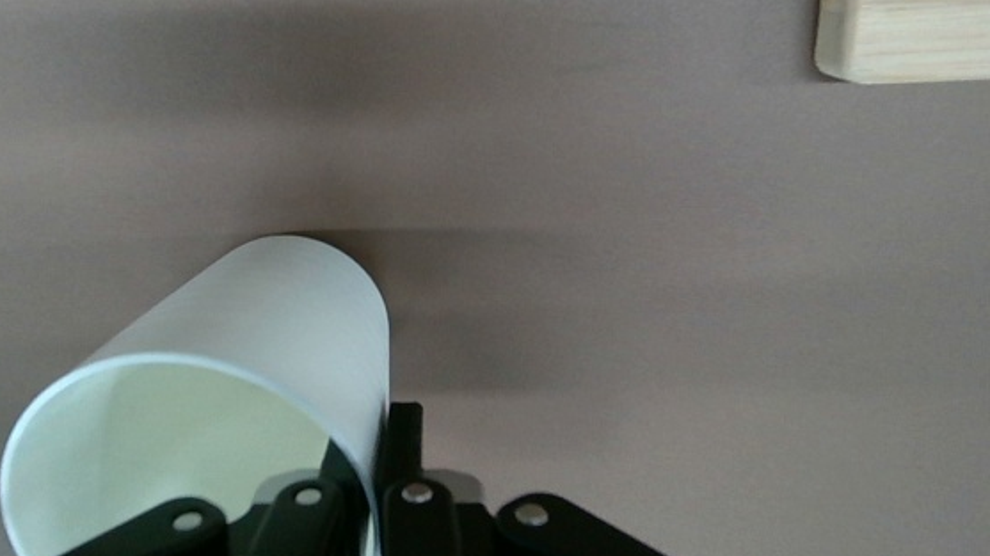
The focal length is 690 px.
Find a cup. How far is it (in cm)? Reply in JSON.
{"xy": [244, 327], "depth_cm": 14.0}
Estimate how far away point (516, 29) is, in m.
0.170
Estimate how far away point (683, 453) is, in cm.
20.7
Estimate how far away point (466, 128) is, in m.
0.179
